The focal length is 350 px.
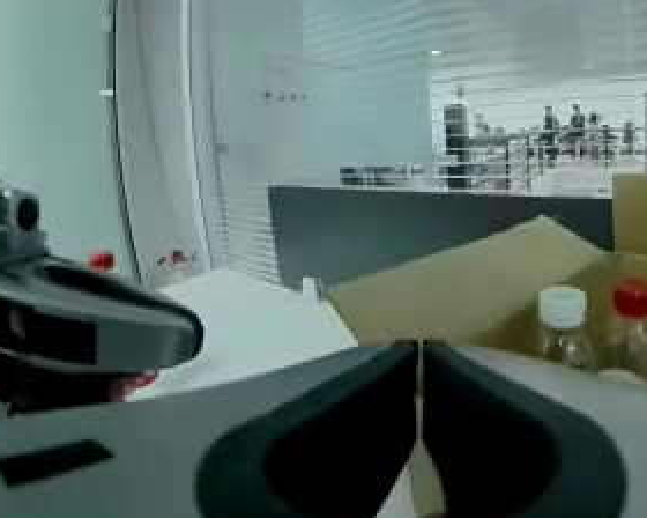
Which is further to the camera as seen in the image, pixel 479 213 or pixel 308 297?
pixel 308 297

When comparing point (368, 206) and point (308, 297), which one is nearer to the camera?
point (368, 206)

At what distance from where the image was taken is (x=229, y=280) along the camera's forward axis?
972 millimetres

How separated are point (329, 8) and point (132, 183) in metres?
1.776

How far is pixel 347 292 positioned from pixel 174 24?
2430 millimetres

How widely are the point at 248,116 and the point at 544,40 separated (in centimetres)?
73.1

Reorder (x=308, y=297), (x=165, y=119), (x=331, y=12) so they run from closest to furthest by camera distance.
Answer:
1. (x=331, y=12)
2. (x=308, y=297)
3. (x=165, y=119)

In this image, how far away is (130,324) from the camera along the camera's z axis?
6.12 inches

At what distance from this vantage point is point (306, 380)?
8.9 centimetres

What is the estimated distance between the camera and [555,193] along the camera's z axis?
43.8 centimetres

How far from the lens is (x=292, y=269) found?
0.816 m

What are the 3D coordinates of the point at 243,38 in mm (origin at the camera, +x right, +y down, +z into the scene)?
(-234, -551, 800)

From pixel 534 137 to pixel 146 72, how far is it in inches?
87.30

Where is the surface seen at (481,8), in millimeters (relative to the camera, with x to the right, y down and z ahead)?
(233, -386, 408)

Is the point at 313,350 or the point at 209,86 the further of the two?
the point at 209,86

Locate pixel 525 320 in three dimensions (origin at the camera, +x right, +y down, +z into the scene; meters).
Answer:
(0.156, 0.056, 0.251)

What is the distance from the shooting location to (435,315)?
24.8cm

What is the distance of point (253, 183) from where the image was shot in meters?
0.943

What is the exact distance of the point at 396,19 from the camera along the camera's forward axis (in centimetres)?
51.7

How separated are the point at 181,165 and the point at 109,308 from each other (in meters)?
2.255

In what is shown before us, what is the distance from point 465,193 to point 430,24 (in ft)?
0.992

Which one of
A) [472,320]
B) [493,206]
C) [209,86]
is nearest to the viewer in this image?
[472,320]

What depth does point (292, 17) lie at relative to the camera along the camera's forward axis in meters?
0.675
